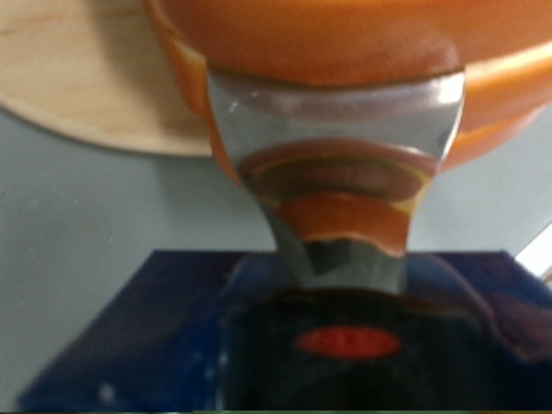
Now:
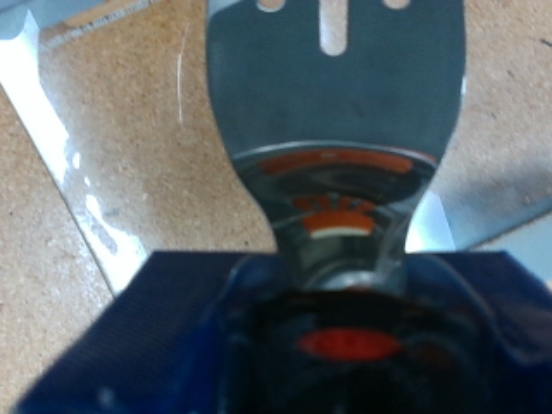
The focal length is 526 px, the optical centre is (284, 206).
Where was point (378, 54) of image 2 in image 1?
out of view
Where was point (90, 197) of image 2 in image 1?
out of view
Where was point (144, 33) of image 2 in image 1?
out of view
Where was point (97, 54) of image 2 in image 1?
out of view
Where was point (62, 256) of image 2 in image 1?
out of view
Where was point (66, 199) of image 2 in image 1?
out of view
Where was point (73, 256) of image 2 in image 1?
out of view
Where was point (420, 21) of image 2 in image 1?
out of view
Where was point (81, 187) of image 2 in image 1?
out of view
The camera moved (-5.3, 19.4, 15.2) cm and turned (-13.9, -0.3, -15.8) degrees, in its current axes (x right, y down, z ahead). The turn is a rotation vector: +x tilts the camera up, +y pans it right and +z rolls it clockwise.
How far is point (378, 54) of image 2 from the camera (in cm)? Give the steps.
In image 1: out of view, so can't triangulate
Depth ≈ 9.4 cm
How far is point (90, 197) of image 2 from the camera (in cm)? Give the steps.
In image 1: out of view, so can't triangulate
Depth ≈ 24.0 cm
